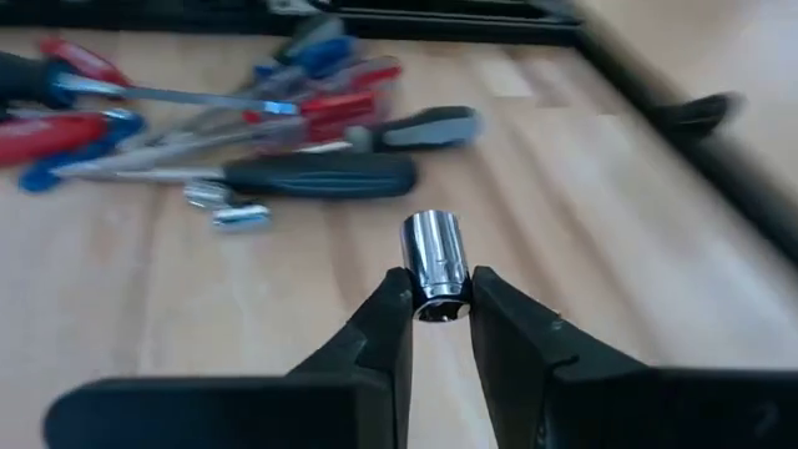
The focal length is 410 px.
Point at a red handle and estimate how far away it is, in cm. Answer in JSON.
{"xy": [34, 137], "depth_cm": 22.6}
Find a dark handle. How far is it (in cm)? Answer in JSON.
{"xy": [333, 175], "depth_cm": 23.8}
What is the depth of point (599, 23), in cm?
54.9
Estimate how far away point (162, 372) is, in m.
0.176
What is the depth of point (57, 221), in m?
0.213
